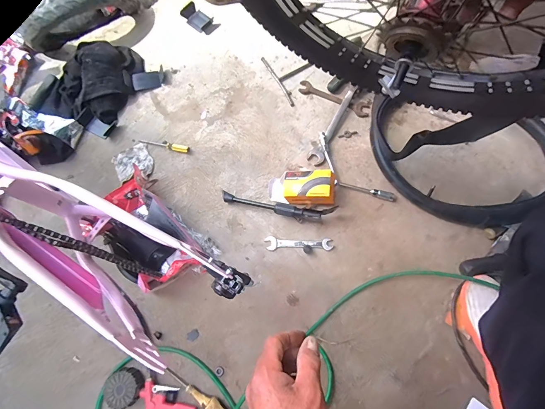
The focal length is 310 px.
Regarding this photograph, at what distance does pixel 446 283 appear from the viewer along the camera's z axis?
67.1 cm

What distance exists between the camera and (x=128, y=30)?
105.5 centimetres

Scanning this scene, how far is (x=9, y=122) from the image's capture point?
2.912 ft

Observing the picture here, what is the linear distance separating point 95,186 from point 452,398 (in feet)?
3.13

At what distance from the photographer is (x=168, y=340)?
673 mm

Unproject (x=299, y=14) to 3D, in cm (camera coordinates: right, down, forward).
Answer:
(3.6, -25.2, 41.0)

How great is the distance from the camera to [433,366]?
2.040 ft

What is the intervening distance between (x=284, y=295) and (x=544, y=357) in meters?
0.45

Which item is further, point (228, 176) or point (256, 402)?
point (228, 176)

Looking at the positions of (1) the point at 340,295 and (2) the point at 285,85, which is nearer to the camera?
(1) the point at 340,295

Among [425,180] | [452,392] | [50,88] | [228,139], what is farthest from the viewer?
[50,88]

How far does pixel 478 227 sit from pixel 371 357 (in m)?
0.37

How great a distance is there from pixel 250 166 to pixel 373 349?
506 mm

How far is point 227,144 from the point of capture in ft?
2.74

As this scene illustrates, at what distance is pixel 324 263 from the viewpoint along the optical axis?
0.70 m

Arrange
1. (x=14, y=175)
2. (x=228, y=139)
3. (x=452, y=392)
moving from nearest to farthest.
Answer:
(x=14, y=175) < (x=452, y=392) < (x=228, y=139)

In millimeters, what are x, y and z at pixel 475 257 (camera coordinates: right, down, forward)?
(448, 116, 683)

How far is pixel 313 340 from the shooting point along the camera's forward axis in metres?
0.35

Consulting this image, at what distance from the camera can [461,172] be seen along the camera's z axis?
758mm

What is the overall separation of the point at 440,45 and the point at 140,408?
773 millimetres

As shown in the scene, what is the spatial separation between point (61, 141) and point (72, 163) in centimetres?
6.8

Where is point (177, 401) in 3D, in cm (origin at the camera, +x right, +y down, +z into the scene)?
(-18.9, 39.3, 61.7)

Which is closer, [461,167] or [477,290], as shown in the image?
[477,290]
